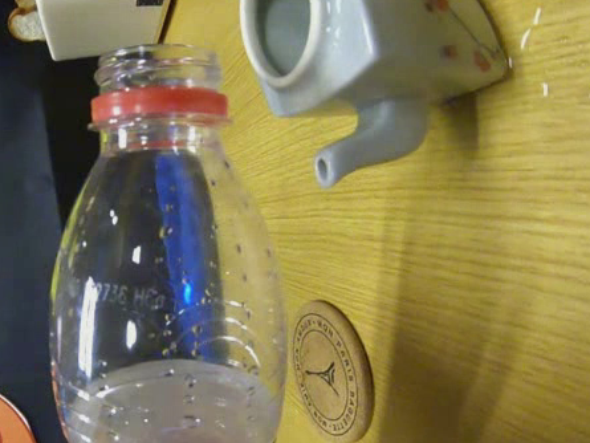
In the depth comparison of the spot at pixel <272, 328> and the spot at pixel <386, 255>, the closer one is the spot at pixel <272, 328>.
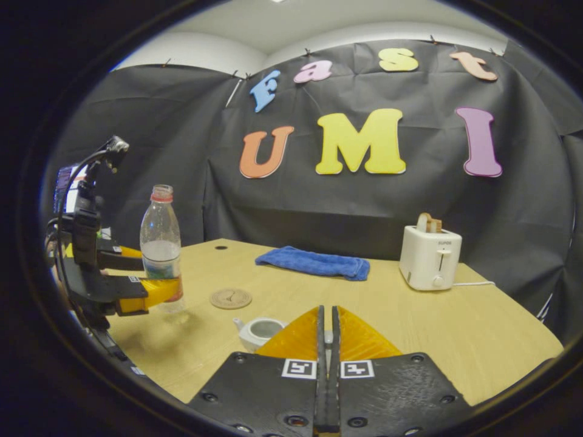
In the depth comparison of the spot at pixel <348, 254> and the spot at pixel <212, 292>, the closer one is the spot at pixel <212, 292>.
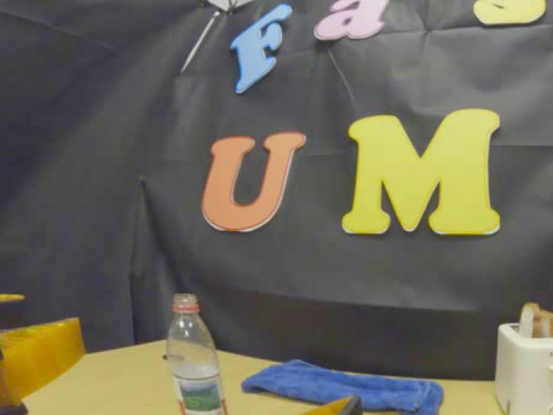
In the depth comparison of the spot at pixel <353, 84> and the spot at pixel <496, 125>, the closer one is the spot at pixel <496, 125>.
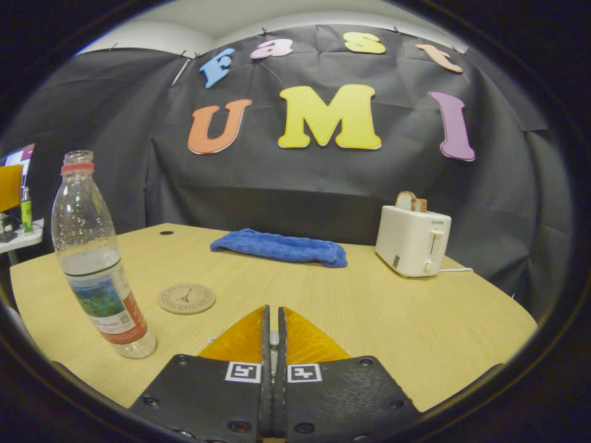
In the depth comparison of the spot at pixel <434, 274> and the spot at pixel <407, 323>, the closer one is the spot at pixel <407, 323>.
